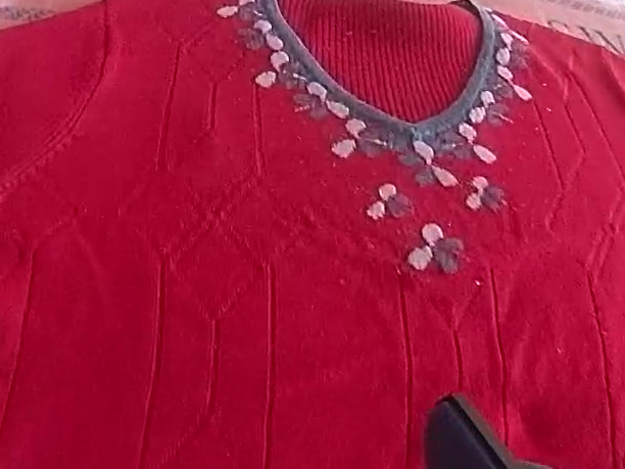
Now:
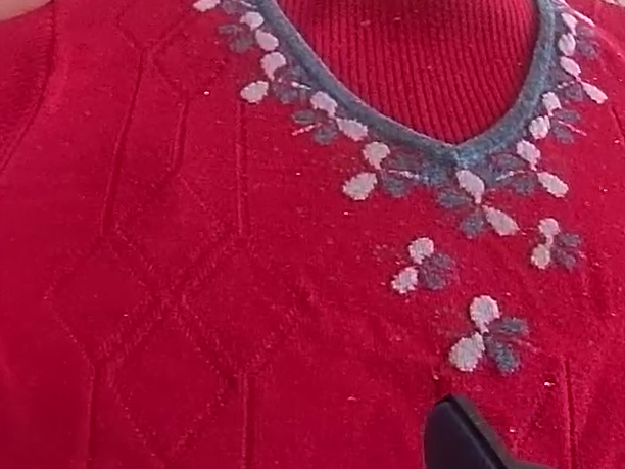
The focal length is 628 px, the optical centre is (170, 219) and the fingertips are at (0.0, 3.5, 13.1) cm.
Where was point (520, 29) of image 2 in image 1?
[467, 43]
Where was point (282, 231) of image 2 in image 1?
[289, 175]
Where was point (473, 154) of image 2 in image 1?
[426, 131]
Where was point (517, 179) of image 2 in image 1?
[458, 149]
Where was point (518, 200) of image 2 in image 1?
[457, 163]
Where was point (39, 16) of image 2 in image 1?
[94, 11]
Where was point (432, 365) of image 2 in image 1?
[396, 264]
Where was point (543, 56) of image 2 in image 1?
[484, 64]
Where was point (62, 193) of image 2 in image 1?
[125, 141]
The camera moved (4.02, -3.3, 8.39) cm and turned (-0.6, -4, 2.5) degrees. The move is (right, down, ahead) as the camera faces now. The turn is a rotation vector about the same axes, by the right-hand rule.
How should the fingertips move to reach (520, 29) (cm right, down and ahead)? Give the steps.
Match in image 1: (467, 43)
Lens distortion: large, but it mostly cancels out here
Without the rotation = (467, 43) rotated by (0.6, 4, -2.5) degrees = (515, 15)
Parallax in y = 15 − 29 = -14 px
Pixels from centre = 15 − 219 = -204 px
Depth = (focal length × move down − pixels from centre × move ahead) ÷ parallax = (628 × (-3.3) − (-204) × 8.39) ÷ (-14) = (-2072.4 − (-1711.56)) ÷ (-14) = -360.84 ÷ (-14) = 25.8 cm
Right of the camera ≈ 16.9 cm
Down from the camera ≈ -9.1 cm
Offset = (right, down, depth) − fingertips = (16.9, -9.1, 25.8) − (0.0, 3.5, 13.1) = (16.9, -12.6, 12.7) cm
Would closing now pinch that exact spot? no
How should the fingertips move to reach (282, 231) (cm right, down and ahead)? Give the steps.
Match in image 1: (289, 175)
Lens distortion: small
Without the rotation = (289, 175) rotated by (0.6, 4, -2.5) degrees = (333, 161)
Parallax in y = 161 − 231 = -70 px
Pixels from centre = 161 − 219 = -58 px
Depth = (focal length × move down − pixels from centre × move ahead) ÷ parallax = (628 × (-3.3) − (-58) × 8.39) ÷ (-70) = (-2072.4 − (-486.62)) ÷ (-70) = -1585.78 ÷ (-70) = 22.7 cm
Right of the camera = (x − centre x) × depth ÷ focal length = (282 − 170) × 22.7 ÷ 628 = 4.0 cm
Down from the camera = (y − centre y) × depth ÷ focal length = (231 − 219) × 22.7 ÷ 628 = 0.4 cm
Offset = (right, down, depth) − fingertips = (4.0, 0.4, 22.7) − (0.0, 3.5, 13.1) = (4.0, -3.1, 9.6) cm
Would closing now pinch that exact spot? no
